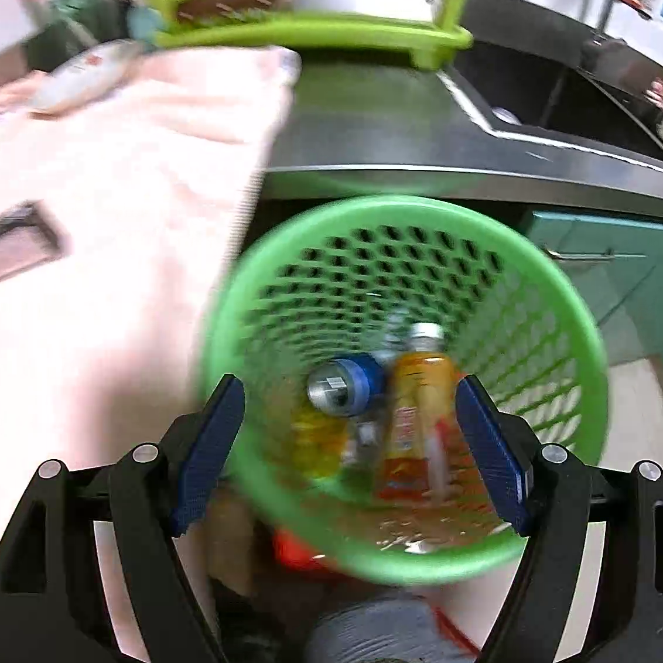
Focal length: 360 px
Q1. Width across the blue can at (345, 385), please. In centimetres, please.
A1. Approx. 8.0 centimetres.

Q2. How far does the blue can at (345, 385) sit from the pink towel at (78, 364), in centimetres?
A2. Approx. 24.3 centimetres.

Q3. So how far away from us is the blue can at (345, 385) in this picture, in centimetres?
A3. Approx. 34.1 centimetres.

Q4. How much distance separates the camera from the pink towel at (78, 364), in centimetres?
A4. Approx. 14.9 centimetres.

